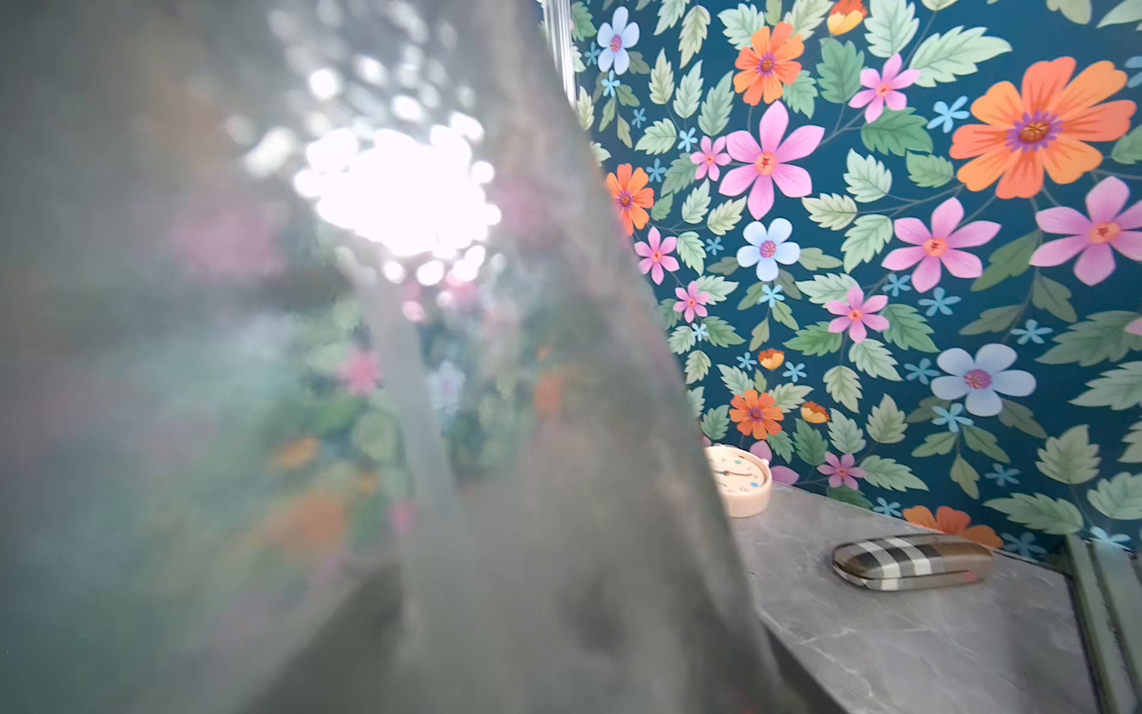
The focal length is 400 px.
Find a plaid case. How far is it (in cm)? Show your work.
Location: (913, 561)
Edges: (834, 569), (990, 553)
Size in the image = √((990 - 834)² + (569 - 553)²) = 157 px
Actual size ≈ 16.5 cm
Depth = focal length × actual size / size in the image = 400 × 16.5 / 157 = 42.0 cm
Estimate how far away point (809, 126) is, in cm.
51.2
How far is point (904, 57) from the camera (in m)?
0.43
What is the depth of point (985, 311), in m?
0.46
